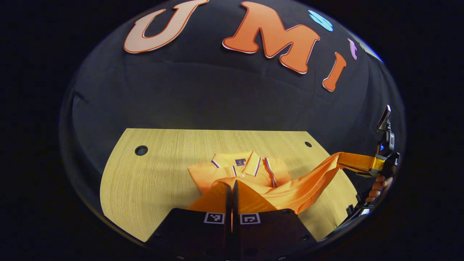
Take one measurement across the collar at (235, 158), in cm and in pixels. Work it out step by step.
Actual size ≈ 16.8 cm
Edges: (215, 154), (259, 164)
Size in the image = √((259 − 215)² + (164 − 154)²) = 45 px
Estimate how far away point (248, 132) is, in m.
0.599
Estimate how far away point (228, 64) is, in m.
0.330
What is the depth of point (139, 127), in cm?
41.2
